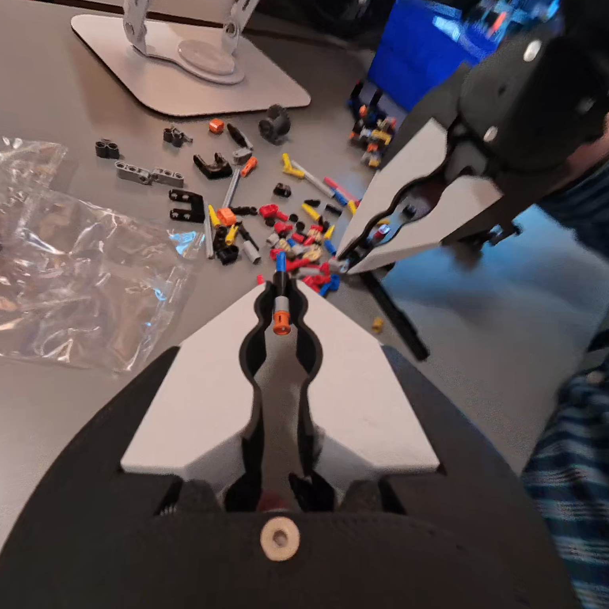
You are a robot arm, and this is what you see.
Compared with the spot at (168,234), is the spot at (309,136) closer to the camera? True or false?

false

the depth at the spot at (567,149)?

That's 18.4 cm.

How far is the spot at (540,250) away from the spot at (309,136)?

Straight line: 32.4 cm.

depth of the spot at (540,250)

Roughly 43.4 cm from the viewpoint.

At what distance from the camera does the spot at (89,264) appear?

Roughly 17.6 cm.

